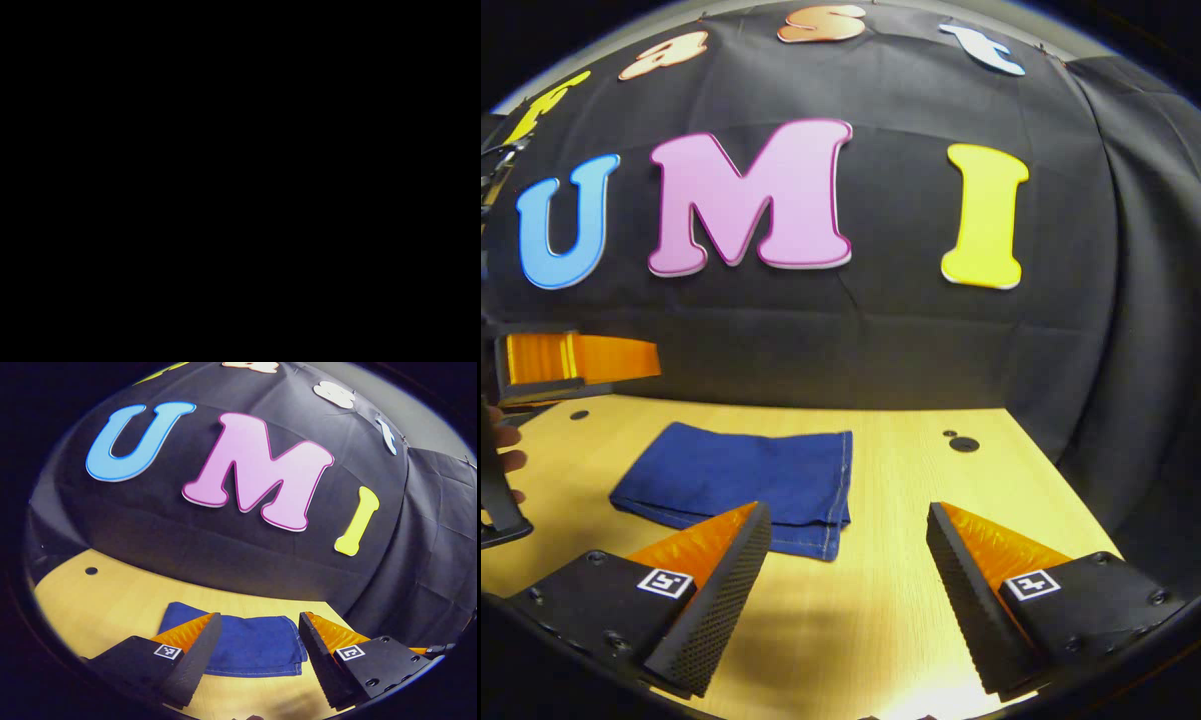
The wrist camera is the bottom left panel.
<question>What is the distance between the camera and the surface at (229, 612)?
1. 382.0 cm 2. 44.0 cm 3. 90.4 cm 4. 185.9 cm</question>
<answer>2</answer>
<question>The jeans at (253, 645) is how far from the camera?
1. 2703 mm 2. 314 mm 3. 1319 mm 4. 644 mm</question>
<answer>2</answer>
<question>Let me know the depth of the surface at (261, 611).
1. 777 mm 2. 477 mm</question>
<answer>2</answer>
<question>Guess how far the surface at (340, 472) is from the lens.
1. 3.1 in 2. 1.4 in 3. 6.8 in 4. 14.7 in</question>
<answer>4</answer>
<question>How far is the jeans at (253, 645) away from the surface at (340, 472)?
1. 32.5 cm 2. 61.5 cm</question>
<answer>2</answer>
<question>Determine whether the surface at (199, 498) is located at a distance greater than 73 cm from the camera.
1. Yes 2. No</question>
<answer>2</answer>
